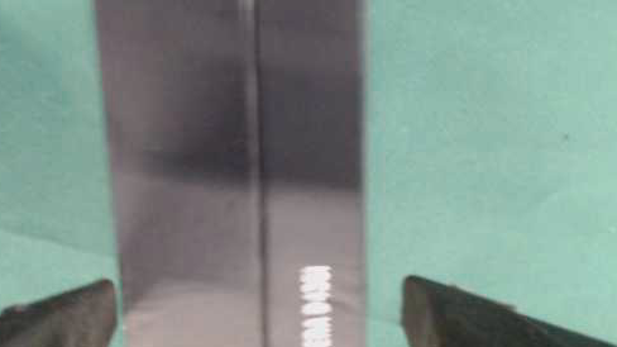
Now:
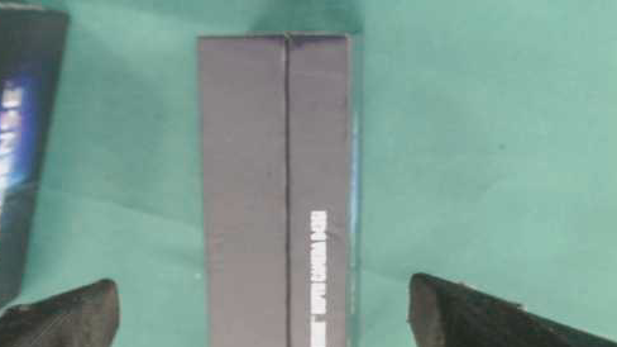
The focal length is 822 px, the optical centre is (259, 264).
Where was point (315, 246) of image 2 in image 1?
[311, 324]
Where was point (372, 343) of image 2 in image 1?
out of view
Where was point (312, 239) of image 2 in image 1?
[306, 314]
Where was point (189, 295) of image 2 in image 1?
out of view
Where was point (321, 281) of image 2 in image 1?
out of view
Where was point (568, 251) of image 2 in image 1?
out of view
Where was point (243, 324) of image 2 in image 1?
out of view
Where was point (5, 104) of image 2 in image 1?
out of view
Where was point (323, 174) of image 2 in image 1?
[323, 203]
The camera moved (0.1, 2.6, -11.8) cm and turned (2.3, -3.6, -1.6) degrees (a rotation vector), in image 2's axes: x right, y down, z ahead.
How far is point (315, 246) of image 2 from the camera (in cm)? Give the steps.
Same point in image 1: (311, 324)
Lens distortion: small
Without the rotation = (311, 324) rotated by (-2.3, 3.6, 1.6) degrees = (361, 360)
Disparity in y = 360 - 246 = 114 px
Pixels from centre = 360 - 264 = 96 px
Depth = (focal length * move down - pixels from centre * move ahead) / disparity = (822 * 2.6 - 96 * (-11.8)) / 114 = (2137.2 - (-1132.8)) / 114 = 3270 / 114 = 28.7 cm
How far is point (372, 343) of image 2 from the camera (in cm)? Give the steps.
Same point in image 1: out of view, so can't triangulate
Depth by eye ~ 38.7 cm
